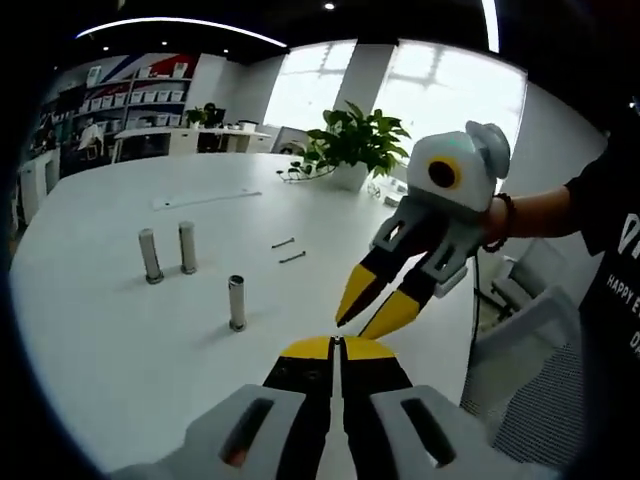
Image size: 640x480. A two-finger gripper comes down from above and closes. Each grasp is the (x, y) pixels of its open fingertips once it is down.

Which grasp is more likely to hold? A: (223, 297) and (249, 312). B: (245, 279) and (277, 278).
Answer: A

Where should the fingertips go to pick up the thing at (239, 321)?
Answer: [[218, 304], [255, 304]]

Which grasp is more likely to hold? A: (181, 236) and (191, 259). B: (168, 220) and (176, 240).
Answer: A

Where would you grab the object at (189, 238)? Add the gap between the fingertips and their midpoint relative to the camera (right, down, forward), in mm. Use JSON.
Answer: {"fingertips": [[172, 248], [202, 245]], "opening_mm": 42, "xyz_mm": [-177, 5, 216]}

